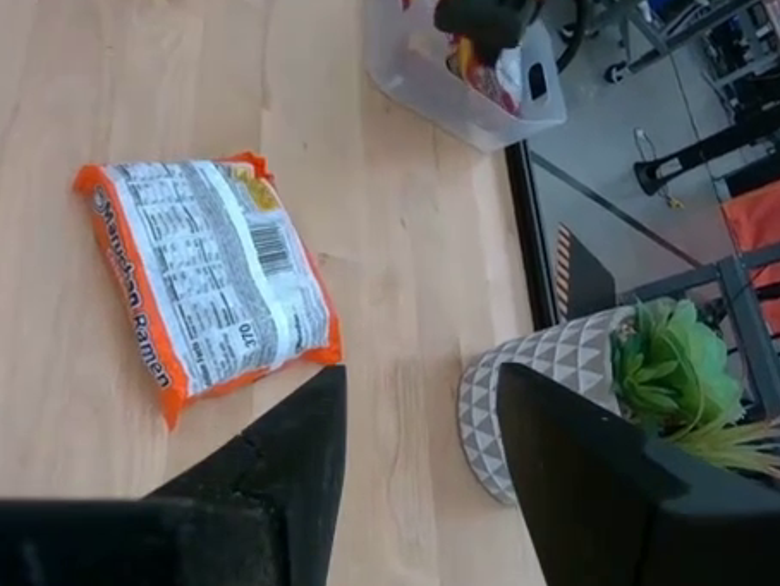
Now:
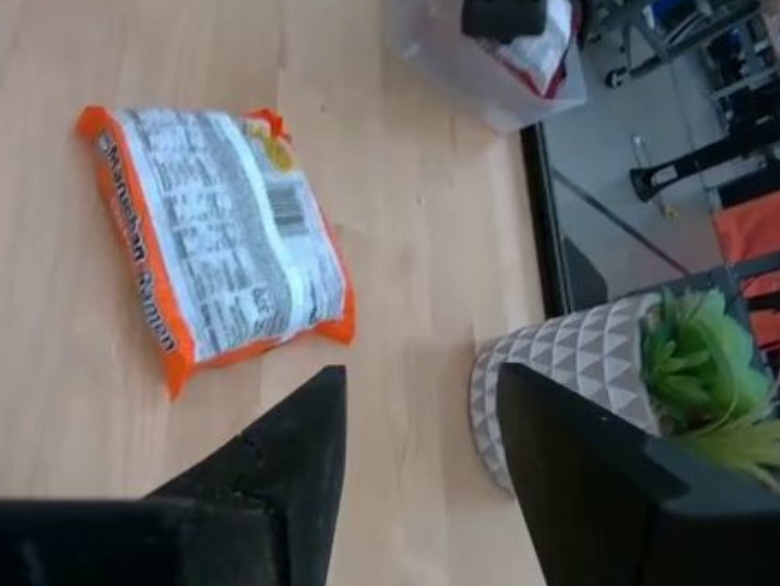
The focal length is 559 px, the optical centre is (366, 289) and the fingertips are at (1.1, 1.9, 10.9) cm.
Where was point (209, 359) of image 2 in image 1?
[202, 392]
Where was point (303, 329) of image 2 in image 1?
[290, 358]
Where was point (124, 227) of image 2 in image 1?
[120, 276]
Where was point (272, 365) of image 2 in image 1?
[262, 393]
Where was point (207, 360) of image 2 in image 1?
[199, 393]
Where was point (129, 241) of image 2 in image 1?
[125, 288]
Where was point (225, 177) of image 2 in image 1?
[211, 223]
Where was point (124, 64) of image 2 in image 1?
[115, 122]
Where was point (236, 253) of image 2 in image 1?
[223, 293]
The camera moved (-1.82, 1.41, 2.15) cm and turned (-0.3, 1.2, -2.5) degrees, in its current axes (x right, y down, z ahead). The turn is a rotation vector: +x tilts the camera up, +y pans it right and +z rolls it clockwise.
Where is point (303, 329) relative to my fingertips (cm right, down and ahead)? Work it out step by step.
Same point in image 1: (290, 358)
Lens distortion: small
Corrected for the turn = (290, 358) rotated by (0.3, -1.2, 2.5) degrees = (275, 352)
Shift in x = 275 - 303 = -28 px
Pixels from centre = 275 - 366 = -91 px
Depth = (focal length * move right - pixels from centre * move ahead) / shift = (559 * (-1.82) - (-91) * 2.15) / (-28) = (-1017.38 - (-195.65)) / (-28) = -821.73 / (-28) = 29.3 cm
Right of the camera = (x - centre x) * depth / focal length = (303 - 366) * 29.3 / 559 = -3.3 cm
Down from the camera = (y - centre y) * depth / focal length = (329 - 289) * 29.3 / 559 = 2.1 cm
From the fingertips = (right, down, depth) - fingertips = (-3.3, 2.1, 29.3) - (1.1, 1.9, 10.9) = (-4.4, 0.2, 18.4) cm
Between the fingers? no
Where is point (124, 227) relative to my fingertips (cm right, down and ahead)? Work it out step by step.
Same point in image 1: (120, 276)
Lens distortion: small
Corrected for the turn = (120, 276) rotated by (0.3, -1.2, 2.5) degrees = (107, 262)
Shift in y = 262 - 227 = 35 px
Pixels from centre = 262 - 289 = -27 px
Depth = (focal length * move down - pixels from centre * move ahead) / shift = (559 * 1.41 - (-27) * 2.15) / 35 = (788.19 - (-58.05)) / 35 = 846.24 / 35 = 24.2 cm
Right of the camera = (x - centre x) * depth / focal length = (124 - 366) * 24.2 / 559 = -10.5 cm
Down from the camera = (y - centre y) * depth / focal length = (227 - 289) * 24.2 / 559 = -2.7 cm
From the fingertips = (right, down, depth) - fingertips = (-10.5, -2.7, 24.2) - (1.1, 1.9, 10.9) = (-11.6, -4.6, 13.3) cm
Between the fingers? no
